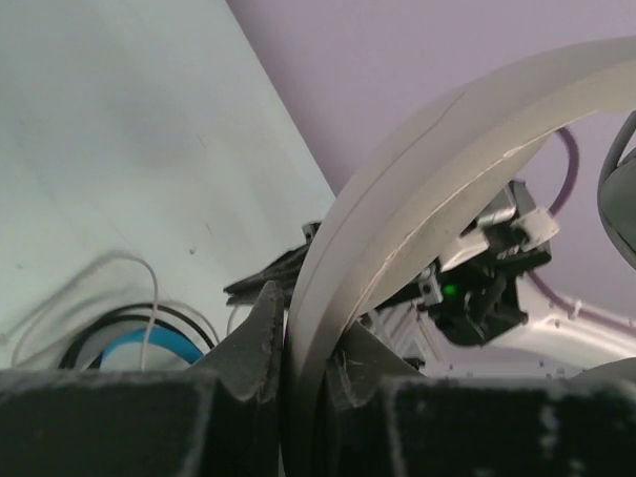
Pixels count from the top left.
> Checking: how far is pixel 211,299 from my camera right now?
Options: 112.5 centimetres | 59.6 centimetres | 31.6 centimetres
59.6 centimetres
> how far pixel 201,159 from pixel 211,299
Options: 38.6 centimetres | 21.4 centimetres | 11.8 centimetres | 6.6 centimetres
21.4 centimetres
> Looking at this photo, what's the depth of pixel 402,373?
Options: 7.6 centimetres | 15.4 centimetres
7.6 centimetres
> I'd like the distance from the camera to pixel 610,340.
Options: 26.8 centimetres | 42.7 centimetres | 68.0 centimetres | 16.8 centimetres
42.7 centimetres
